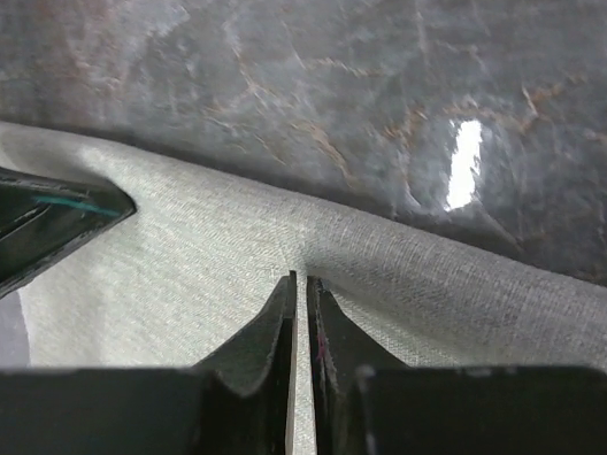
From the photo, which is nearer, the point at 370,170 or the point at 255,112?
the point at 370,170

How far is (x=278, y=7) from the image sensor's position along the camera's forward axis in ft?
0.467

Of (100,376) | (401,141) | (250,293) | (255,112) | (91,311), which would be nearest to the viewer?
(100,376)

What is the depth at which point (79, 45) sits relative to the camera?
0.226 metres

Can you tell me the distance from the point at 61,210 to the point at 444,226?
0.584 ft

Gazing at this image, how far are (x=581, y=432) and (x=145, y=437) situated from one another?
0.034 metres

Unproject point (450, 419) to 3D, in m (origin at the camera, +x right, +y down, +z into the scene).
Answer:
(0.012, 0.015, 0.036)

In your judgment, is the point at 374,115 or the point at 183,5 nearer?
the point at 374,115

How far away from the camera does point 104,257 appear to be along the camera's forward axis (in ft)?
0.863

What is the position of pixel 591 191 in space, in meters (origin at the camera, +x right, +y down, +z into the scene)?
(0.065, -0.008, 0.100)

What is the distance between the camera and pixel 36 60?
0.857 ft

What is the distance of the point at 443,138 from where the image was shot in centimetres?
11.9

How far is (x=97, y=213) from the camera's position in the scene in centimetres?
21.5

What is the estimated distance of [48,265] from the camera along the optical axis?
21.6 centimetres

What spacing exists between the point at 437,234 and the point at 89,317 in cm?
25.8

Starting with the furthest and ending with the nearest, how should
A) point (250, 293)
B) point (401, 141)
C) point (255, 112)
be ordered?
point (250, 293), point (255, 112), point (401, 141)

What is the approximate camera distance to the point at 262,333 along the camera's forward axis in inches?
3.88

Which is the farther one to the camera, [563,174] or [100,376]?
[563,174]

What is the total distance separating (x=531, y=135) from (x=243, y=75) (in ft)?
0.323

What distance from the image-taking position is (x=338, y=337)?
0.318 ft

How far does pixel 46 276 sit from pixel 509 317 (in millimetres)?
324

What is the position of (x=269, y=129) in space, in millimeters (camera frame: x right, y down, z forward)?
(-12, -34, 158)
